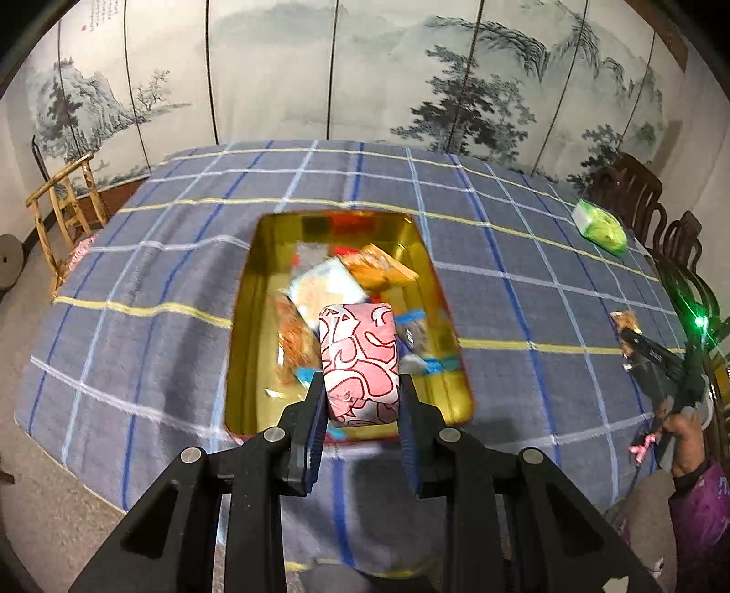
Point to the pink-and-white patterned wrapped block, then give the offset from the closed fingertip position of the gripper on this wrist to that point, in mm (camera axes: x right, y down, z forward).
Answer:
(358, 361), offset (-2, -15, -23)

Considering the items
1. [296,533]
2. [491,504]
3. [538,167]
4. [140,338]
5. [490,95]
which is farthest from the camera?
[538,167]

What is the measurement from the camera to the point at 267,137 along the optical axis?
3.154 ft

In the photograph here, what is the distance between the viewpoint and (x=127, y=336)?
0.230 meters

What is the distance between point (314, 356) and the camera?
22.4cm

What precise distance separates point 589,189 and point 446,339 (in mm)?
1609

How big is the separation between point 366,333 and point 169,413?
19.5cm

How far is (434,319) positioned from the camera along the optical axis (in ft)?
0.847

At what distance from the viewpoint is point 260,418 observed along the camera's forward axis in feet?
0.685

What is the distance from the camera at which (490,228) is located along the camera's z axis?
40.3cm

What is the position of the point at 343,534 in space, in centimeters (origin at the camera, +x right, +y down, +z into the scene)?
(-1.5, 16.5, 15.9)

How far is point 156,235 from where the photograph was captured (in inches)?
12.80

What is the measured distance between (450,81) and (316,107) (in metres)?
0.522

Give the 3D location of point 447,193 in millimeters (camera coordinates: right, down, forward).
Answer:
(149, -207, 451)

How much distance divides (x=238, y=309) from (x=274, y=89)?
1053mm

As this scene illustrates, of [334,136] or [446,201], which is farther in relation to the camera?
[334,136]

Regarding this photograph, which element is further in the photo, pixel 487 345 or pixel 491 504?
pixel 487 345

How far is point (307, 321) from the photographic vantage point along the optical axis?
0.218 metres
